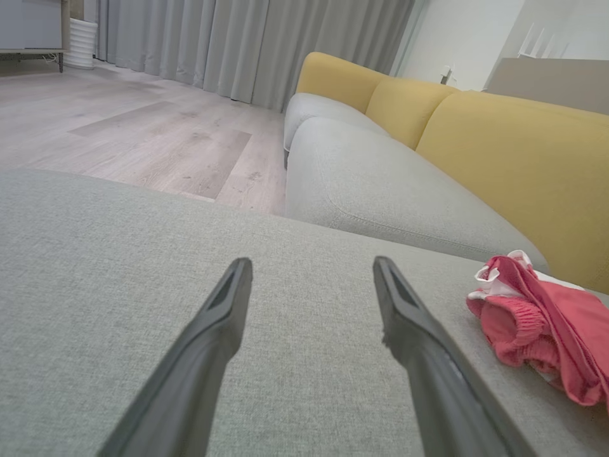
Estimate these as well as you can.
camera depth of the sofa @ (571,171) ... 0.74 m.
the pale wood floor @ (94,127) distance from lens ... 1.53 m.
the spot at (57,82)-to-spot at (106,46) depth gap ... 1.09 m.
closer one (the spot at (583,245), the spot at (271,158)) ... The spot at (583,245).
